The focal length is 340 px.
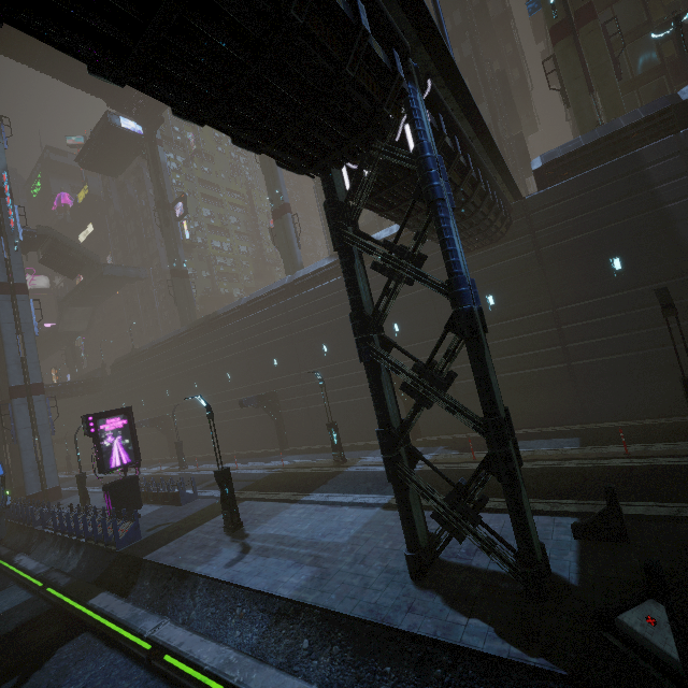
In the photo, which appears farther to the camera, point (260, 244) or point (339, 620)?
point (260, 244)

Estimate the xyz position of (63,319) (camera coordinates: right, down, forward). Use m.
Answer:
(-49.23, -4.25, 60.47)

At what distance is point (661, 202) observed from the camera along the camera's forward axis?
15.0 m

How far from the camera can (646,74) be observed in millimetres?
22016

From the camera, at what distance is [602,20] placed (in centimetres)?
2317

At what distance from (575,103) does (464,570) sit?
2490 cm

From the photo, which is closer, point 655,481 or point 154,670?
point 154,670

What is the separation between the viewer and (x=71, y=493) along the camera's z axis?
3089cm

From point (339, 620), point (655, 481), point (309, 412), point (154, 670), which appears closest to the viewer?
point (339, 620)

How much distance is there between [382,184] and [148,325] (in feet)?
202

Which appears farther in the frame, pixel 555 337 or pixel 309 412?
pixel 309 412

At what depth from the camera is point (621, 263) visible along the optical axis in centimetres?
1591

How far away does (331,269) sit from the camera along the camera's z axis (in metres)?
26.0

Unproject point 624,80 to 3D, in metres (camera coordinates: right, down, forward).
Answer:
(18.53, -17.47, 22.77)

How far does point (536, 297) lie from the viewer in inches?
711

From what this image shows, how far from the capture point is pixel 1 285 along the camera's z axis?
29.4m

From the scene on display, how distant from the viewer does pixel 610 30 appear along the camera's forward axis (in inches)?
905

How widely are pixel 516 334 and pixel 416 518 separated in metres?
13.6

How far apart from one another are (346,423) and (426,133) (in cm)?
2092

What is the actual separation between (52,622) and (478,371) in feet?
55.7

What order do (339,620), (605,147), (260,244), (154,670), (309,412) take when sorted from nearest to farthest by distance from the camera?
(339,620) < (154,670) < (605,147) < (309,412) < (260,244)

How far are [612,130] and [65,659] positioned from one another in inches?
1145

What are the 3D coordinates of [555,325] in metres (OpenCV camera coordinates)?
(10.77, -0.96, 17.53)
